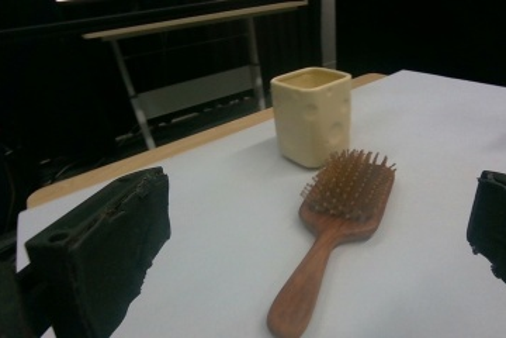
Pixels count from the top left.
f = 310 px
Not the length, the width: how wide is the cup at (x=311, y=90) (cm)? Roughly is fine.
About 10 centimeters.
